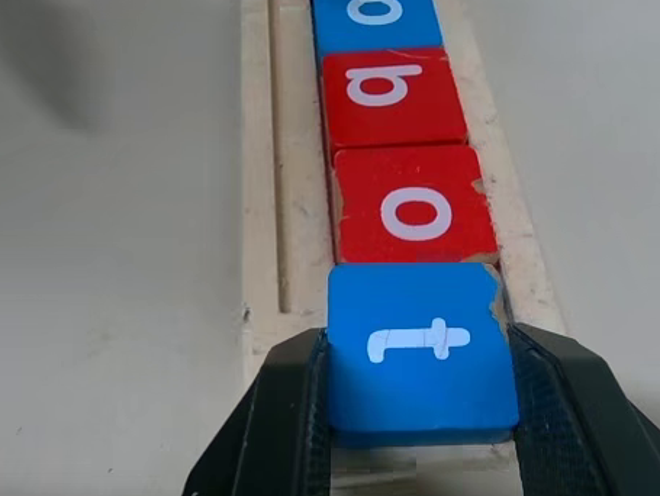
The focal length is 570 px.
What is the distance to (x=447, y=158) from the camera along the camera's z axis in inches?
4.55

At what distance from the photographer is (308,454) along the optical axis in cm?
6.4

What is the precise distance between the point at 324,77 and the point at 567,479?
0.10 meters

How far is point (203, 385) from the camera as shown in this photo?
104mm

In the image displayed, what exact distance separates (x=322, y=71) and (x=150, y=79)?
4.7cm

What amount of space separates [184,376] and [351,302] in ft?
0.12

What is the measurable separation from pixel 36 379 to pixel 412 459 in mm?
70

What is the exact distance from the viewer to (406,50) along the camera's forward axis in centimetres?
13.4

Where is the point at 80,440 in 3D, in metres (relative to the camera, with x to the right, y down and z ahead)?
(-0.043, 0.034, 0.099)

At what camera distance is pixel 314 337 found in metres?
0.09

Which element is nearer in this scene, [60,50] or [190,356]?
[190,356]

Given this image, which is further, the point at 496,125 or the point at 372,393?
the point at 496,125

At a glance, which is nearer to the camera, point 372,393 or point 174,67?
point 372,393

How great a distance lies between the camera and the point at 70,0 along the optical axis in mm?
171

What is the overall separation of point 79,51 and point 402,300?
118mm

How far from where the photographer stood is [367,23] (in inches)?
5.53

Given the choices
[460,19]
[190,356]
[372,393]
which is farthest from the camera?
[460,19]

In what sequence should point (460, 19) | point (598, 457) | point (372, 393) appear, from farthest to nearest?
point (460, 19), point (372, 393), point (598, 457)

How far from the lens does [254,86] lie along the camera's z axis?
0.457 ft

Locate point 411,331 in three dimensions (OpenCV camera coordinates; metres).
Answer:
(0.013, 0.013, 0.090)

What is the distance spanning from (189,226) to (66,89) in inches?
2.30

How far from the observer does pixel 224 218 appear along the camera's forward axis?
124 mm

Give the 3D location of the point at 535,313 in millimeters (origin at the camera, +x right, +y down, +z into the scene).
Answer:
(38, 12, 103)
